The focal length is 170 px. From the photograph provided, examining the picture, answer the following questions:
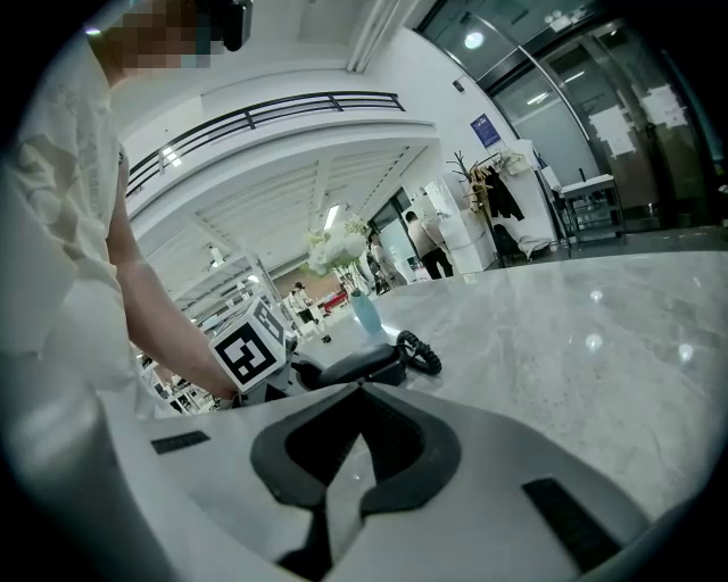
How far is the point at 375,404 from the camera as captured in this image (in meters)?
0.080

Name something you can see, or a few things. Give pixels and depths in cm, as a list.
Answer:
- handset [363,364]: 21.9 cm

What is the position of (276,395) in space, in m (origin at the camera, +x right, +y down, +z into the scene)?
(-0.099, 0.114, 0.169)

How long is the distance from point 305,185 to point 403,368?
3.116 m

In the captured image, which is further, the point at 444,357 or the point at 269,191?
the point at 269,191

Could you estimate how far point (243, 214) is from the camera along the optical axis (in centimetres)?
223.1

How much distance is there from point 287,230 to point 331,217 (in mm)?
1073

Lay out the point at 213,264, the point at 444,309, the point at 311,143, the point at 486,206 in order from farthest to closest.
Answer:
the point at 213,264, the point at 486,206, the point at 311,143, the point at 444,309

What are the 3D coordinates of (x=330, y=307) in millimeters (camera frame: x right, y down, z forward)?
(-812, 297, 4194)

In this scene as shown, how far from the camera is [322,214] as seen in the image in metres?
3.610

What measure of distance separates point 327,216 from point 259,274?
98.02 inches

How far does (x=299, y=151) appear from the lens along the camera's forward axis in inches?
58.45

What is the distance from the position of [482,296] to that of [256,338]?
0.420 m

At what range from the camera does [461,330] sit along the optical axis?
275mm

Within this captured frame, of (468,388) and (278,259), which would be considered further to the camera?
(278,259)

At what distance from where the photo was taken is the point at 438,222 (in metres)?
2.706

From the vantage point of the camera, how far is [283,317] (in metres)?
1.534

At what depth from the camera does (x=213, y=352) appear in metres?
0.144
